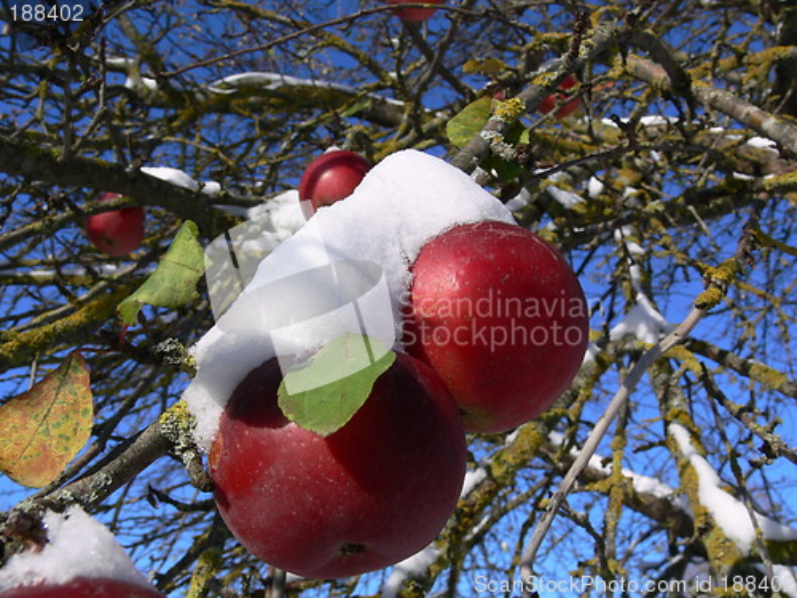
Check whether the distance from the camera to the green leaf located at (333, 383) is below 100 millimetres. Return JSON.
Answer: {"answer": false}
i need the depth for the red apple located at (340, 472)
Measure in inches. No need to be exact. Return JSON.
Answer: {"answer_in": 9}
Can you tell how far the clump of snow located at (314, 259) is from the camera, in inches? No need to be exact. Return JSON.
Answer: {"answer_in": 10}
